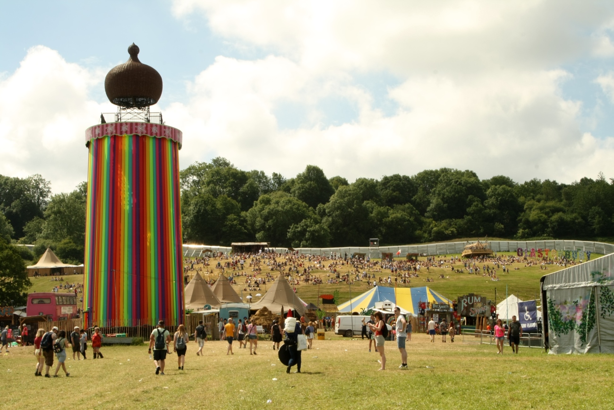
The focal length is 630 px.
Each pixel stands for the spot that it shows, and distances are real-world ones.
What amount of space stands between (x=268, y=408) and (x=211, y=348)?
1524 cm

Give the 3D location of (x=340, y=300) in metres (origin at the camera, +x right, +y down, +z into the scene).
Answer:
(2.79, 7.99, 52.53)

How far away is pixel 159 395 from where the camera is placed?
466 inches

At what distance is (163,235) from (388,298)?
16.0 m

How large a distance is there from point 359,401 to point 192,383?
4.43m

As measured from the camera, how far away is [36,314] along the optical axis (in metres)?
37.5

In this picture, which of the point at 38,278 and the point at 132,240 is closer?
the point at 132,240

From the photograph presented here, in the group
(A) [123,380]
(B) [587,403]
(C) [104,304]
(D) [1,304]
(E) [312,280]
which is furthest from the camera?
(E) [312,280]

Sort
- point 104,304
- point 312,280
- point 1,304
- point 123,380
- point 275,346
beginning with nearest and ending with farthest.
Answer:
1. point 123,380
2. point 275,346
3. point 104,304
4. point 1,304
5. point 312,280

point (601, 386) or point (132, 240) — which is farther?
point (132, 240)

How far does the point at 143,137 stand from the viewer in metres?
30.5

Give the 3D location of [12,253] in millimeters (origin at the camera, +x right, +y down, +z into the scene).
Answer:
(-23580, 3851, 50125)

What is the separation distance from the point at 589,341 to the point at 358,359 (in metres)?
6.46

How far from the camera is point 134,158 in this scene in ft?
99.0

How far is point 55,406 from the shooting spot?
1123 cm

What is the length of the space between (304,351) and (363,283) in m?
37.9

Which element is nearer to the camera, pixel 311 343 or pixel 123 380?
pixel 123 380

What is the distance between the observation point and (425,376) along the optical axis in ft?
40.9

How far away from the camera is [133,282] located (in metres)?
29.6

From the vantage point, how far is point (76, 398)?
39.6ft

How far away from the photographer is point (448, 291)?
54750 mm

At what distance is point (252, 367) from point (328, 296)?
32.2 meters

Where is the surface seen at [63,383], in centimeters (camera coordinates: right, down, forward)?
(-570, 418, 1472)
